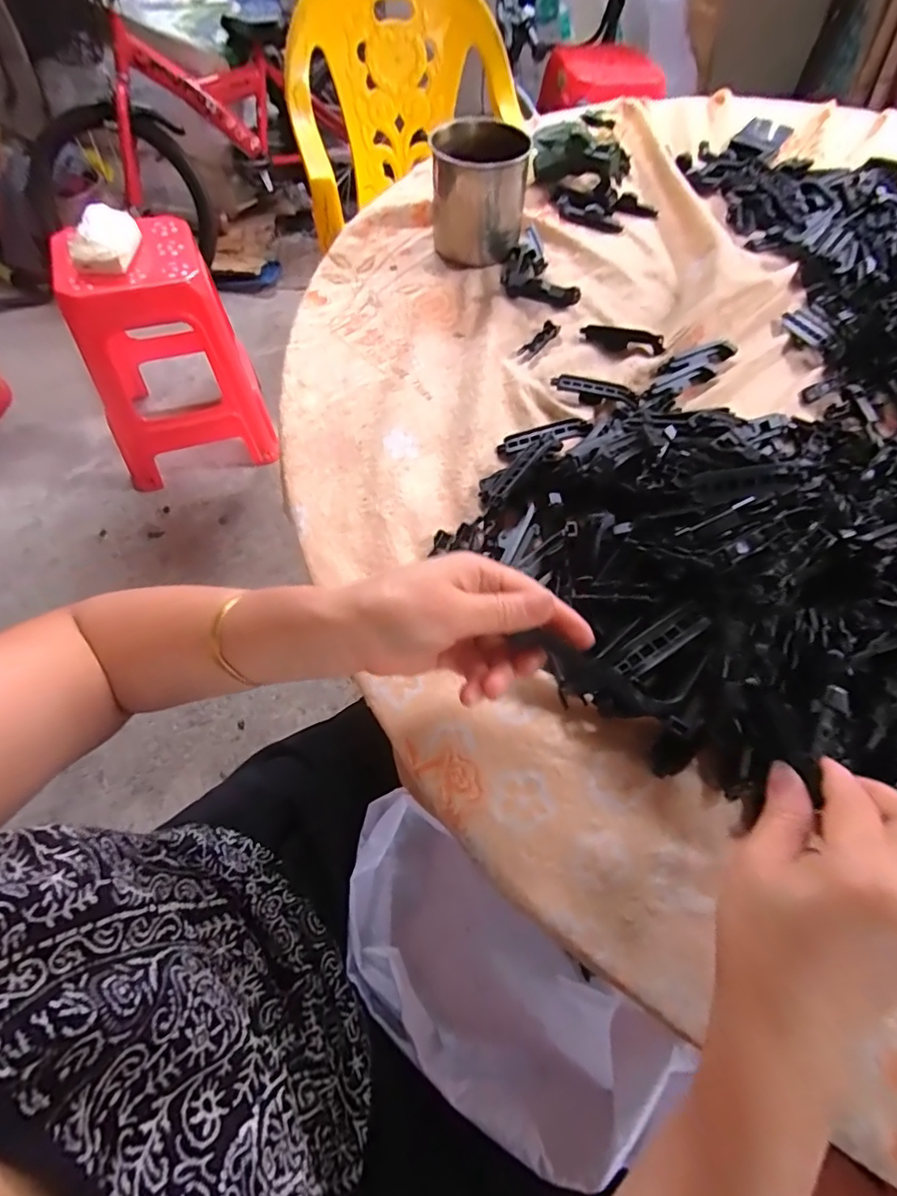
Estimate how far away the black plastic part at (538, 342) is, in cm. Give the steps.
Opposite edges: (556, 324), (522, 360)
Physical span ≈ 4.6 cm
Span in pixels = √((556 - 522)² + (360 - 324)²) = 50 px
Focal length ≈ 530 px
Depth = focal length × physical span / span in pixels = 530 × 4.6 / 50 = 48.8 cm
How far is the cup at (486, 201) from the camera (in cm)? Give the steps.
Opposite edges: (481, 116), (480, 267)
Physical span ≈ 15.2 cm
Span in pixels = √((481 - 480)² + (267 - 116)²) = 151 px
Depth = focal length × physical span / span in pixels = 530 × 15.2 / 151 = 53.4 cm
